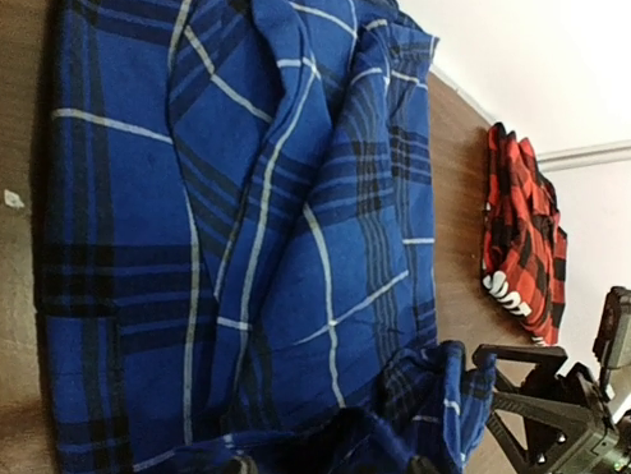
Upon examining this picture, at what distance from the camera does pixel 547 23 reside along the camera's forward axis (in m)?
0.334

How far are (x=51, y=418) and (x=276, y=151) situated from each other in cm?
14.6

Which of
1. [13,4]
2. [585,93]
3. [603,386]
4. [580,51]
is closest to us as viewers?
[13,4]

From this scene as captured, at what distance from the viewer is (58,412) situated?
115 millimetres

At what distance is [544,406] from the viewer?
0.234 m

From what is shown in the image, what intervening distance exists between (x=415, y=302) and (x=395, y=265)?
0.139 feet

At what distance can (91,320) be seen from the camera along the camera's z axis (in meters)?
0.128

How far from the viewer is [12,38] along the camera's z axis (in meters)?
0.121

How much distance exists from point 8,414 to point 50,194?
0.075 metres

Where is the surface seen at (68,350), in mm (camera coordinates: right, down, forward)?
(-80, 36, 120)

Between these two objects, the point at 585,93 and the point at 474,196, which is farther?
the point at 585,93

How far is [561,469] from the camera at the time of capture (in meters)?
0.225

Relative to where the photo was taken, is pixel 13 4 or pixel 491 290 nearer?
pixel 13 4

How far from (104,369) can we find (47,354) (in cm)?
2.0

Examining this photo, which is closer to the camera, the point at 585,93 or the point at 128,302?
the point at 128,302

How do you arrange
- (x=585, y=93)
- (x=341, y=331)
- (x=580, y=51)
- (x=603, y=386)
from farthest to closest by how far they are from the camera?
1. (x=585, y=93)
2. (x=580, y=51)
3. (x=603, y=386)
4. (x=341, y=331)

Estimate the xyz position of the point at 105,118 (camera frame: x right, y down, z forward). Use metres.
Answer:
(-0.074, -0.042, 0.136)

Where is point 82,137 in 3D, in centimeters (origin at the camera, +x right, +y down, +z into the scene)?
(-7.7, -3.4, 12.6)

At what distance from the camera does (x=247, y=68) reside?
0.189 metres

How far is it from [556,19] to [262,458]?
0.421m

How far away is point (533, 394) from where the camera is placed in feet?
1.002

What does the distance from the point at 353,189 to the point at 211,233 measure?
0.075 m

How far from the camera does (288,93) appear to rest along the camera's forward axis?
18.4 cm
